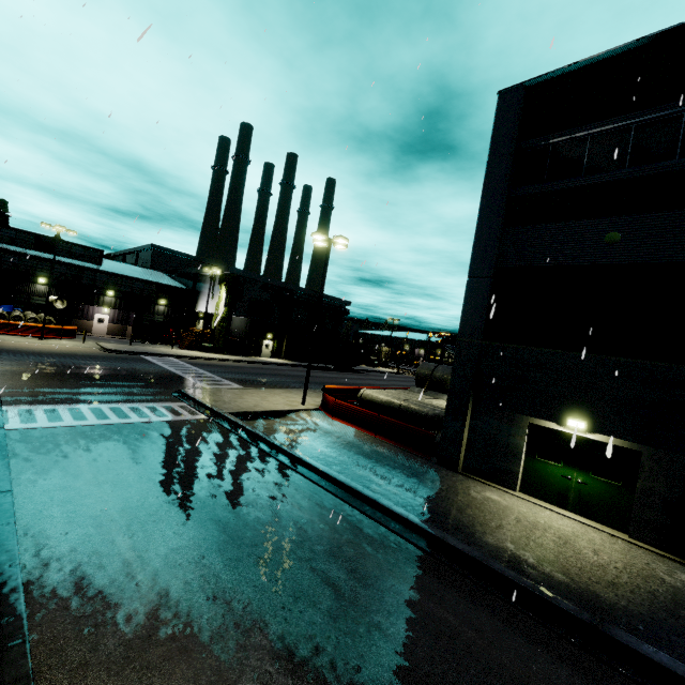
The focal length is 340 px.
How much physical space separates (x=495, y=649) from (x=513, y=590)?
169 centimetres

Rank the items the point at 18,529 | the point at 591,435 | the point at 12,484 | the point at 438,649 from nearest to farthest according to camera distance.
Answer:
the point at 438,649 < the point at 18,529 < the point at 12,484 < the point at 591,435

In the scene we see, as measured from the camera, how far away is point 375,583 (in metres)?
6.45

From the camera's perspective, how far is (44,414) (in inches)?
488

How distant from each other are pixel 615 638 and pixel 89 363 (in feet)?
93.5

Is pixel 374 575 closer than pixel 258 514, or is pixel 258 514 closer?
pixel 374 575

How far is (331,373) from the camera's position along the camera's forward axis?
44.1 meters

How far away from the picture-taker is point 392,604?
6.01 meters

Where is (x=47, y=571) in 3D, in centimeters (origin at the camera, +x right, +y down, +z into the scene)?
(-473, 367, 550)

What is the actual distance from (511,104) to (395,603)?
16.6 m

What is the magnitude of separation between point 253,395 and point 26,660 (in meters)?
16.6

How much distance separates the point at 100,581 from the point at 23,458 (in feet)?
18.9

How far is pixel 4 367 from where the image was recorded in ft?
60.3

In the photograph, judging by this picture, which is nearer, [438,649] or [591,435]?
[438,649]

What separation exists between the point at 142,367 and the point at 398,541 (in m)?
23.8

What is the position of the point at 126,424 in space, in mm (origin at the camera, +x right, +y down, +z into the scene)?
(-8063, 3061, 12805)

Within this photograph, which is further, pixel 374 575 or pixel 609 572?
pixel 609 572

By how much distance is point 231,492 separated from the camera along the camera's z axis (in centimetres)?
898

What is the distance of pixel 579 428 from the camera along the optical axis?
1086 cm

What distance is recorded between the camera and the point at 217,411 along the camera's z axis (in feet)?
51.3

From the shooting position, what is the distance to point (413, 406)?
16469mm

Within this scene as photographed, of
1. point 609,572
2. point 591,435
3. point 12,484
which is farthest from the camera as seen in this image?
point 591,435

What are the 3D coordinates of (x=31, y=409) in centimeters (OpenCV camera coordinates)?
(-1155, 248, 1272)
